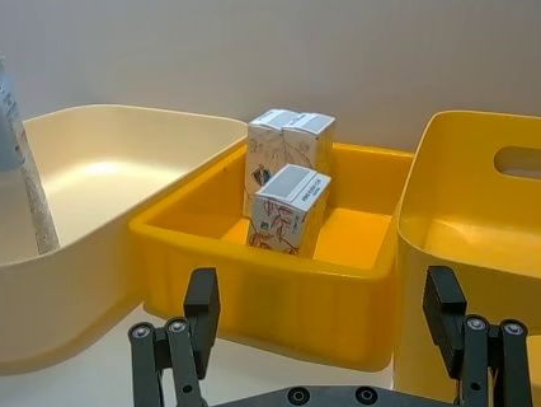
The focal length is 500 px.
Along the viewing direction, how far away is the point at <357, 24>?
47.3cm
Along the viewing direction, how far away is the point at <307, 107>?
52.8cm
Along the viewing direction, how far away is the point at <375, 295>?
29.2cm
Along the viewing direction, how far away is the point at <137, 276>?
37.0cm
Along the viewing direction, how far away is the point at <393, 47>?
46.9cm
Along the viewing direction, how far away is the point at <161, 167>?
62.1cm
